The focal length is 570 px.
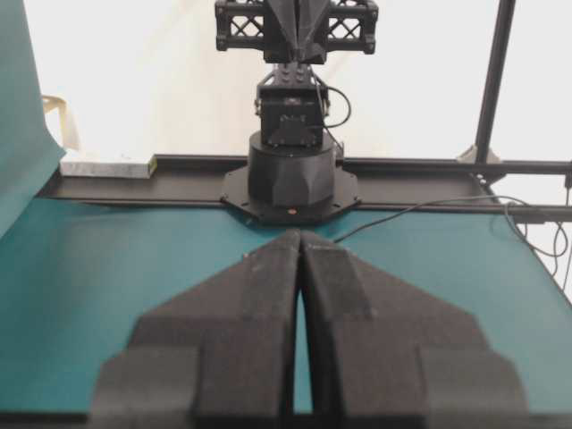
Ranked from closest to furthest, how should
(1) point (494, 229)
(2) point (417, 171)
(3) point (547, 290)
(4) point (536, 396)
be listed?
(4) point (536, 396), (3) point (547, 290), (1) point (494, 229), (2) point (417, 171)

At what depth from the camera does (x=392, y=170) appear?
874mm

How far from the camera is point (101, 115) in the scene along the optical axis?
1258 mm

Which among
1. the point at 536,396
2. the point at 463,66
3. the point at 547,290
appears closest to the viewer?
the point at 536,396

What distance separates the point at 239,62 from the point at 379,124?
330mm

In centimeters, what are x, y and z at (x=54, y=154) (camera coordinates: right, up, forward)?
(-33.8, 8.8, 85.7)

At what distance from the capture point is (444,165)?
34.15 inches

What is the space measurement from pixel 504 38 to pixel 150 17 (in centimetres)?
67.9

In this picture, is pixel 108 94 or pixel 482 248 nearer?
pixel 482 248

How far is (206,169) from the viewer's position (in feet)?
2.863

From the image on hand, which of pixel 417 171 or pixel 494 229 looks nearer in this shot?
pixel 494 229

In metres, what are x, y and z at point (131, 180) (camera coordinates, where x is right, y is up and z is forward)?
(-0.215, 0.046, 0.837)

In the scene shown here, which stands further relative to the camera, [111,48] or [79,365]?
[111,48]

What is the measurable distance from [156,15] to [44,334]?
0.790 metres

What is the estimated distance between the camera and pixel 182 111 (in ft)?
4.080

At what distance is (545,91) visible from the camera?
1.166 m

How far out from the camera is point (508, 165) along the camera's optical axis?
87.6 cm

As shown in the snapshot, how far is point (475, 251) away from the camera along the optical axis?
679mm

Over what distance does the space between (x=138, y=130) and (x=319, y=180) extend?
0.658 metres

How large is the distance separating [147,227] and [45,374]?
0.834 feet

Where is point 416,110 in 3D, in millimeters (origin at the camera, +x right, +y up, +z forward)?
(298, 220, 1227)

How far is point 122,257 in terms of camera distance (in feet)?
2.187

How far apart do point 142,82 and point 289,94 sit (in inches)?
22.97
